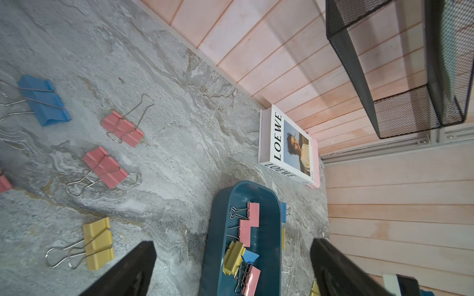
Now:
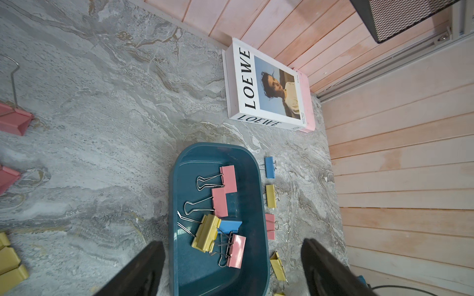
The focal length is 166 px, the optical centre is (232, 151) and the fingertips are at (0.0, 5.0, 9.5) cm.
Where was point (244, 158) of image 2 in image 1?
[270, 200]
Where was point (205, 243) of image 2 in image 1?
[233, 267]
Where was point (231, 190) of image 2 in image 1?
[254, 224]
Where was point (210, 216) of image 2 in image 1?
[239, 244]
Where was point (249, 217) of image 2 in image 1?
[265, 252]
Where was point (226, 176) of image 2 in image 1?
[251, 211]
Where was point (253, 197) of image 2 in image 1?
[271, 236]
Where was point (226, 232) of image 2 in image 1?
[245, 261]
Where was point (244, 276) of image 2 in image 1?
out of view
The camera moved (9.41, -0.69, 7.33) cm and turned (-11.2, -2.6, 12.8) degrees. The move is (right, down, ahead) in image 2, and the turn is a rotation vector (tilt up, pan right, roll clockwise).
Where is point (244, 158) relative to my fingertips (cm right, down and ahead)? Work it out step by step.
Same point in image 1: (270, 200)
Lens distortion: small
With the camera's turn undone = (270, 200) rotated by (11.2, 2.6, -12.8) degrees = (283, 157)
Parallax in x = 283 - 244 = 39 px
Pixels from centre = 283 - 232 = 51 px
Depth = (focal length * move right - pixels from centre * move ahead) / parallax = (166 * 9.41 - 51 * 7.33) / 39 = (1562.06 - 373.83) / 39 = 1188.23 / 39 = 30.5 cm
Right of the camera = (x - centre x) * depth / focal length = (244 - 232) * 30.5 / 166 = 2.2 cm
Down from the camera = (y - centre y) * depth / focal length = (158 - 151) * 30.5 / 166 = 1.3 cm
Offset = (right, down, depth) - fingertips = (2.2, 1.3, 30.5) - (0.0, 5.0, 9.5) = (2.2, -3.7, 21.0) cm
Is that point where the fingertips would close? no
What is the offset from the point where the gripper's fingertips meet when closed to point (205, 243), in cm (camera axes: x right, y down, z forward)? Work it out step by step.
Same point in image 1: (233, 267)
Lens distortion: small
With the camera's turn undone = (233, 267) rotated by (11.2, 2.6, -12.8) degrees = (260, 221)
Parallax in x = 260 - 205 = 55 px
Pixels from centre = 260 - 232 = 28 px
Depth = (focal length * move right - pixels from centre * move ahead) / parallax = (166 * 9.41 - 28 * 7.33) / 55 = (1562.06 - 205.24) / 55 = 1356.82 / 55 = 24.7 cm
Right of the camera ~ -4.0 cm
Down from the camera ~ 12.8 cm
Offset = (right, down, depth) - fingertips = (-4.0, 12.8, 24.7) - (0.0, 5.0, 9.5) = (-4.0, 7.8, 15.2) cm
Is that point where the fingertips would close? no
